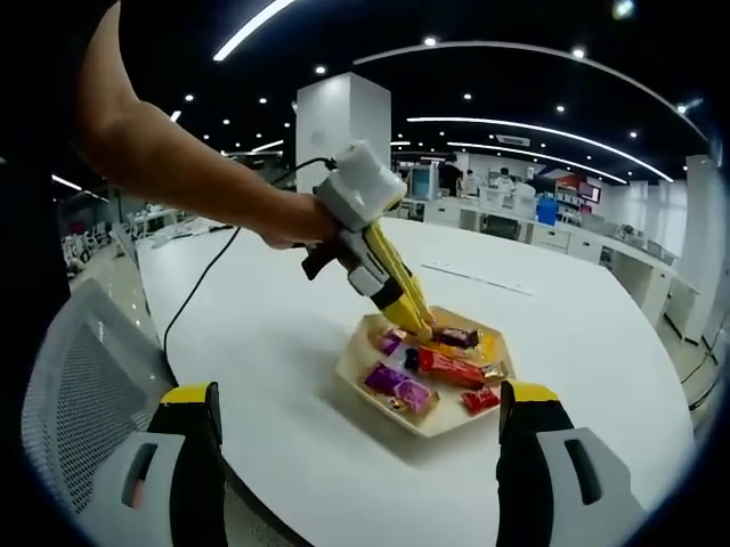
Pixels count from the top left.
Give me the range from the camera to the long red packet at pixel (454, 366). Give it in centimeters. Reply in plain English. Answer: In camera coordinates, the long red packet at pixel (454, 366) has a depth of 24 centimeters.
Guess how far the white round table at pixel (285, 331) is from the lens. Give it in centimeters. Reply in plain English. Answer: Seen from the camera, the white round table at pixel (285, 331) lies at a depth of 35 centimeters.
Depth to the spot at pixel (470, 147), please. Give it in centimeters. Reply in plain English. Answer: In this image, the depth of the spot at pixel (470, 147) is roughly 530 centimeters.
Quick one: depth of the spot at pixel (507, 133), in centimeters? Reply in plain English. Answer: The camera sees the spot at pixel (507, 133) at a depth of 427 centimeters.
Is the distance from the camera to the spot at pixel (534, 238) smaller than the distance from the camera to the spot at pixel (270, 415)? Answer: No
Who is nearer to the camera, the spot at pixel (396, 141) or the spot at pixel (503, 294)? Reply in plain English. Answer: Between the spot at pixel (396, 141) and the spot at pixel (503, 294), the one that comes first in depth is the spot at pixel (503, 294).
